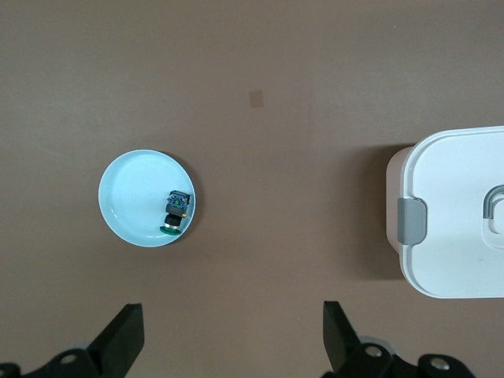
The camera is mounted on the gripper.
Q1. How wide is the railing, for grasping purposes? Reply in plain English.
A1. I can't tell, because I don't see any railing.

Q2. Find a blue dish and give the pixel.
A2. (118, 198)

